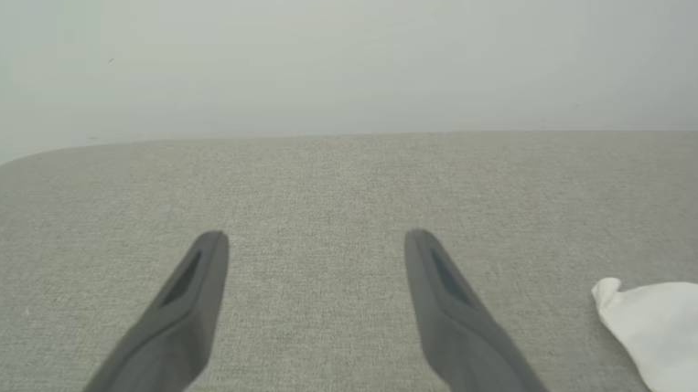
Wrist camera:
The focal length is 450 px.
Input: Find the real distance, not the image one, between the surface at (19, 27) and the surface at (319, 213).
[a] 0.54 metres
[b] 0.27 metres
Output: a
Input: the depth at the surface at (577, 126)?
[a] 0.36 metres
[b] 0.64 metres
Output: b
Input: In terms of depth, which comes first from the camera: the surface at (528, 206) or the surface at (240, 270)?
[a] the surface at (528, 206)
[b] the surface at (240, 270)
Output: b
